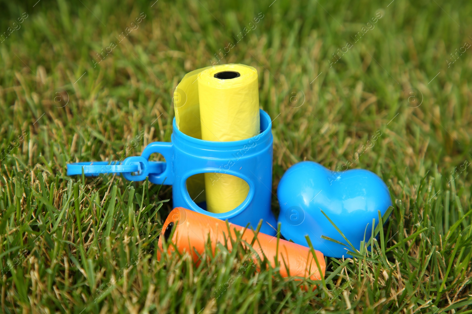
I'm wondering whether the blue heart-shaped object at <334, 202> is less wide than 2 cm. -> No.
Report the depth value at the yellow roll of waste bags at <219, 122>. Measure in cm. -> Looking through the camera, the yellow roll of waste bags at <219, 122> is about 23.3 cm away.
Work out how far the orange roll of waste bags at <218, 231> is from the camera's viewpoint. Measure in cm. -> The orange roll of waste bags at <218, 231> appears at a camera distance of 22.9 cm.
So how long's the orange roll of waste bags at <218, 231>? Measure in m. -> At its longest, the orange roll of waste bags at <218, 231> measures roughly 0.059 m.
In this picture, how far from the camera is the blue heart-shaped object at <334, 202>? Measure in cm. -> From the viewpoint of this photo, the blue heart-shaped object at <334, 202> is 24.2 cm away.
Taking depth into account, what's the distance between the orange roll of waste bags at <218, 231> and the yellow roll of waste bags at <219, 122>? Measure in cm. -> The distance from the orange roll of waste bags at <218, 231> to the yellow roll of waste bags at <219, 122> is 3.9 cm.
